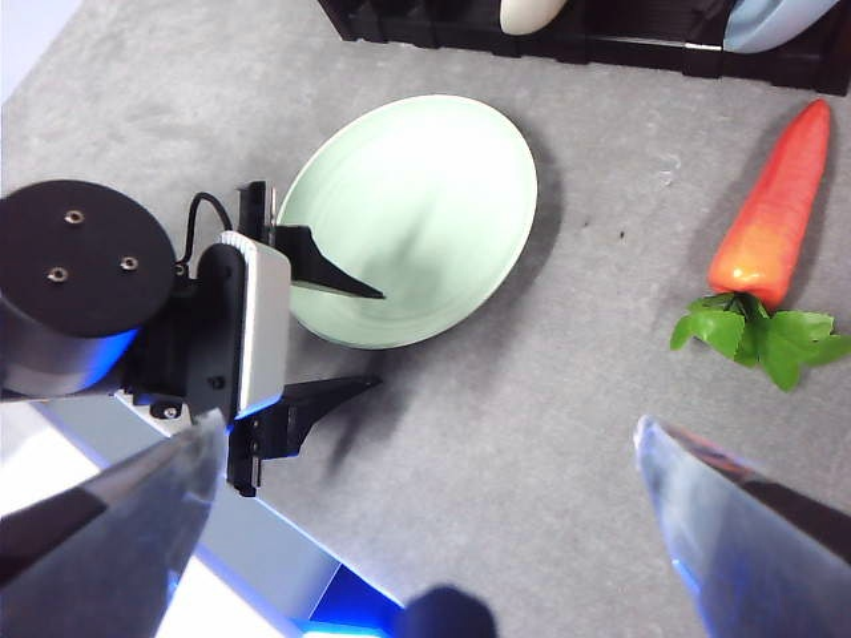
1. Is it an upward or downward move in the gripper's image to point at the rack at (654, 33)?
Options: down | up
up
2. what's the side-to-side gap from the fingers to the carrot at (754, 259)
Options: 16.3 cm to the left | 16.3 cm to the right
16.3 cm to the right
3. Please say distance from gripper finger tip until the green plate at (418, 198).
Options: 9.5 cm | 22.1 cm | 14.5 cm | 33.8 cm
33.8 cm
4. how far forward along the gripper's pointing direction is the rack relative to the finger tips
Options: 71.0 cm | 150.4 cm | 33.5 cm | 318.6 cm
33.5 cm
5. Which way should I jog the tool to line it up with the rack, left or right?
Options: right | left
right
